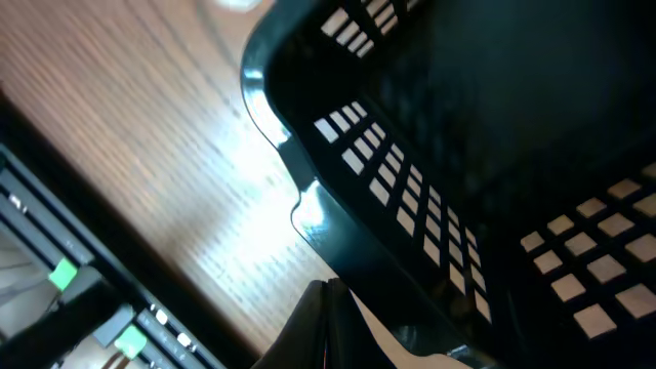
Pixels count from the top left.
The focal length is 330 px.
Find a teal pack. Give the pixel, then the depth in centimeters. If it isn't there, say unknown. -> unknown
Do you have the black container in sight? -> yes
